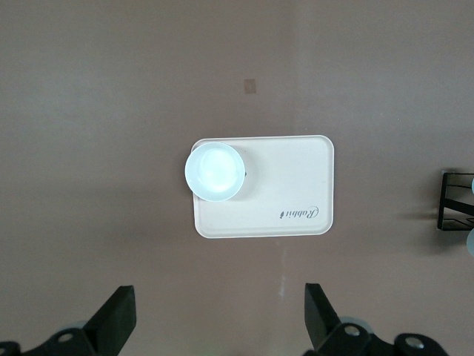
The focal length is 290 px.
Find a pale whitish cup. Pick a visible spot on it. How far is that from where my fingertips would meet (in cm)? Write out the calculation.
Where the fingertips would meet: at (221, 289), depth ≈ 16.4 cm
Pale whitish cup: at (215, 170), depth ≈ 60.7 cm
Ahead = object depth − fingertip depth = 60.7 − 16.4 = 44.3 cm
Right of the fingertips ≈ -4.1 cm
Down from the fingertips ≈ -8.5 cm
Straight-line distance = √(ahead² + right² + down²) = √(44.3² + (-4.1)² + (-8.5)²) = 45.3 cm
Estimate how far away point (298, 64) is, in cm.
59.2
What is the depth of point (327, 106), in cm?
60.5
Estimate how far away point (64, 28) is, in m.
0.580
